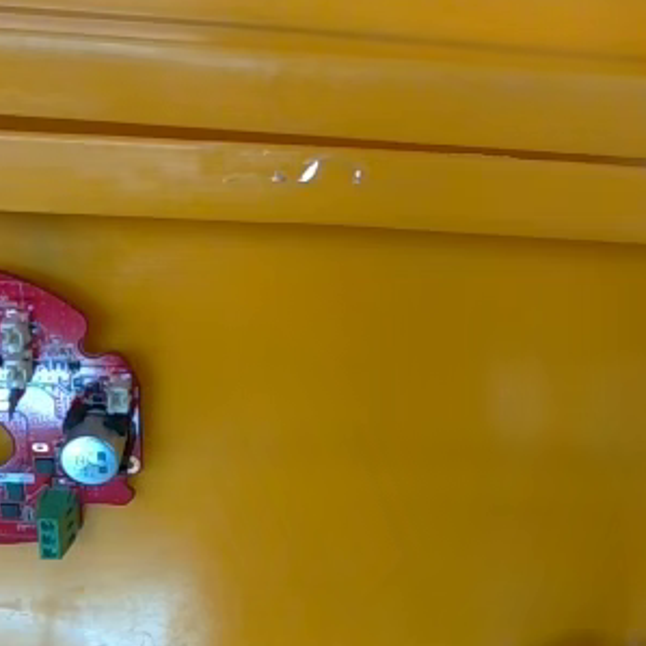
Q1. Does hugging the right side of the frame give more or less clearance from the yellow bin near (450, 217) than hugging the left side?
A1. less

Q2. With pixel x increasing to the right, is the green connector block near (57, 519)'s x-coordinate minus the image centre's x positive or negative?
A2. negative

Q3. Is the yellow bin near (450, 217) closer to the image's left edge than to its right edge?
A3. no

